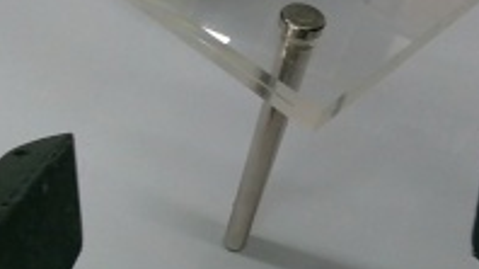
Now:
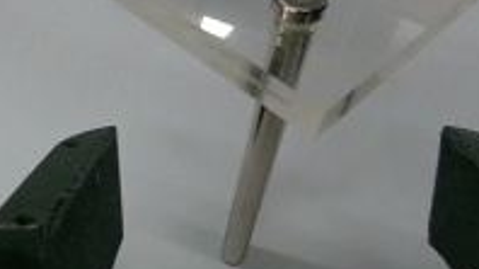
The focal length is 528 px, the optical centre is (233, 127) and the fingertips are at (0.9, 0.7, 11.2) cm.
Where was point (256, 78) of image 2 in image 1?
[265, 82]
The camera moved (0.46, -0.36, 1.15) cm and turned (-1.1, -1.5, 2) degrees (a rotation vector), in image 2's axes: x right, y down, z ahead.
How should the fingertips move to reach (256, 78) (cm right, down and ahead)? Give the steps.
Match in image 1: (265, 82)
Lens distortion: small
Corrected for the turn = (265, 82) rotated by (1.1, 1.5, -2) degrees = (277, 70)
Parallax in x = 277 - 256 = 21 px
Pixels from centre = 277 - 233 = 44 px
Depth = (focal length * move right - pixels from centre * move ahead) / parallax = (528 * 0.46 - 44 * 1.15) / 21 = (242.88 - 50.6) / 21 = 192.28 / 21 = 9.2 cm
Right of the camera = (x - centre x) * depth / focal length = (256 - 233) * 9.2 / 528 = 0.4 cm
Down from the camera = (y - centre y) * depth / focal length = (78 - 127) * 9.2 / 528 = -0.9 cm
From the fingertips = (right, down, depth) - fingertips = (0.4, -0.9, 9.2) - (0.9, 0.7, 11.2) = (-0.5, -1.6, -2.0) cm
Between the fingers? no
